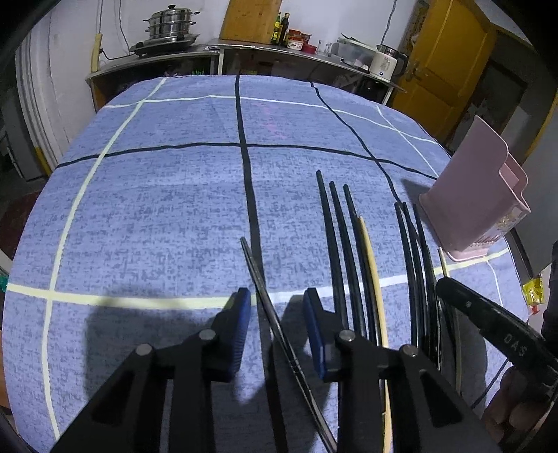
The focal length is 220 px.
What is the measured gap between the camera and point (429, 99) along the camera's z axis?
103.7 cm

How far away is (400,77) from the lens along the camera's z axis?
0.913 metres

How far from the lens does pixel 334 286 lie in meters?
0.138

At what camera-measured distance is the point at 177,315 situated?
10.8cm

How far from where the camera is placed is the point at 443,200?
0.622ft

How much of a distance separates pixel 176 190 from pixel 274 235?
86 millimetres

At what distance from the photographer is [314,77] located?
1.154 metres

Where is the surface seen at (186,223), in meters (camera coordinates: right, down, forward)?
(-0.063, -0.011, 0.142)

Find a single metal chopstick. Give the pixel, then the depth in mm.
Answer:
[272, 315], 120 mm

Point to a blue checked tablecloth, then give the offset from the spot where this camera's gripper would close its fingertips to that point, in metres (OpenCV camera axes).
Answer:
(157,208), offset (-0.089, -0.058, 0.013)

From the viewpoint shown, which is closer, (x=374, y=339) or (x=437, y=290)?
(x=374, y=339)

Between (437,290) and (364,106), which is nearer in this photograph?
(437,290)

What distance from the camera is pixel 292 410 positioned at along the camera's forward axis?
0.298 feet

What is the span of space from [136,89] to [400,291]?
0.516 metres

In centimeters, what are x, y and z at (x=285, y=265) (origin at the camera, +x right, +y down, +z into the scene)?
(0.6, 1.7, 14.1)

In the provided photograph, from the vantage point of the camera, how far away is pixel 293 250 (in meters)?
0.148

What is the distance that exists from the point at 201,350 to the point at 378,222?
6.90 inches

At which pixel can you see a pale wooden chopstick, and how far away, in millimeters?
(371, 258), 155 millimeters

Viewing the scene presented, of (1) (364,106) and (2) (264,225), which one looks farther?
(1) (364,106)

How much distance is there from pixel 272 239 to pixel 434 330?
0.156 meters
